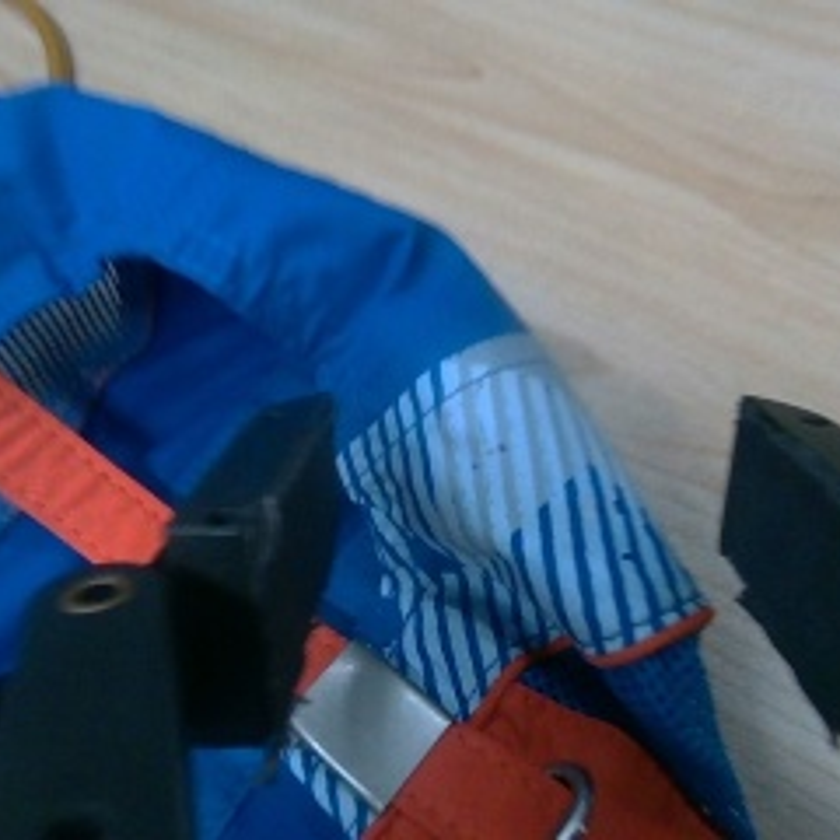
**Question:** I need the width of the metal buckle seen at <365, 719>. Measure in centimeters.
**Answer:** 1.9 cm

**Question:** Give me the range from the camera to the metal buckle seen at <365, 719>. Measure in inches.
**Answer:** 4.2 in

